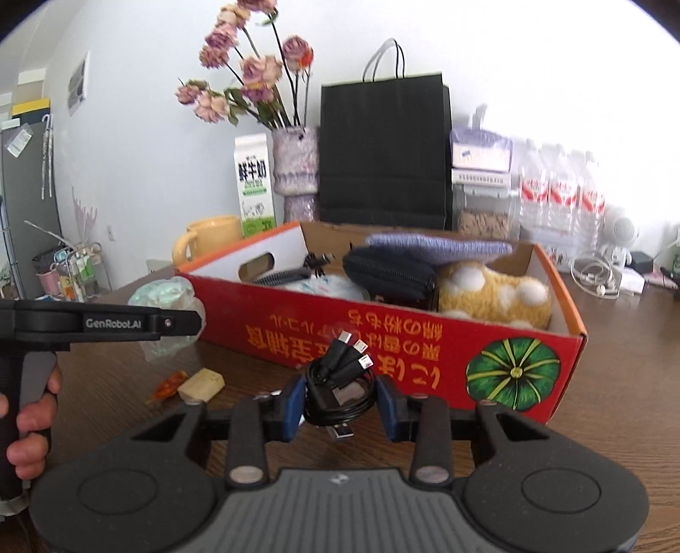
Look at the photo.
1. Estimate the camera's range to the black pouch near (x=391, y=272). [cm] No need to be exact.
about 22 centimeters
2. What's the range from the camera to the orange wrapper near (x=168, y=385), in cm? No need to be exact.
about 21 centimeters
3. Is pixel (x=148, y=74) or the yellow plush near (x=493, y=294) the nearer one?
the yellow plush near (x=493, y=294)
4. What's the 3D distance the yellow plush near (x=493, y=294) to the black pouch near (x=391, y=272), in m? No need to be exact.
about 0.08 meters
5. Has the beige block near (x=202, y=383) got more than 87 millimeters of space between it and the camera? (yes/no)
yes
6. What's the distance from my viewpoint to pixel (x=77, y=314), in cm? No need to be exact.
about 11 centimeters
